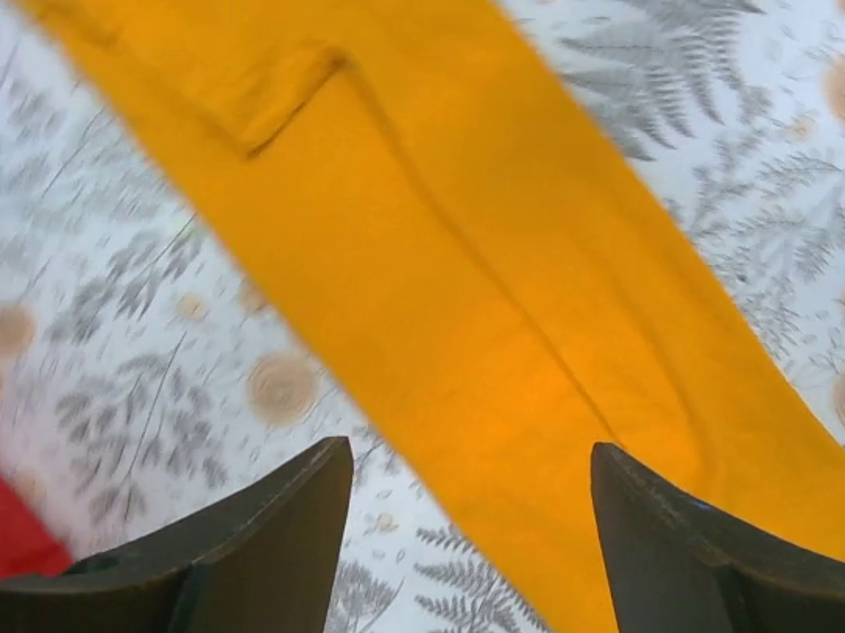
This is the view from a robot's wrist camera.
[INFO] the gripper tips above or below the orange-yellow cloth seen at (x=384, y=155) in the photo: Below.
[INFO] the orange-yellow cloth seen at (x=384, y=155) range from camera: 0.335 metres.
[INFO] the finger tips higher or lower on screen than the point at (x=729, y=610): Higher.
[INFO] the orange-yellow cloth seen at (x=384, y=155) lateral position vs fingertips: 0.049 metres left.
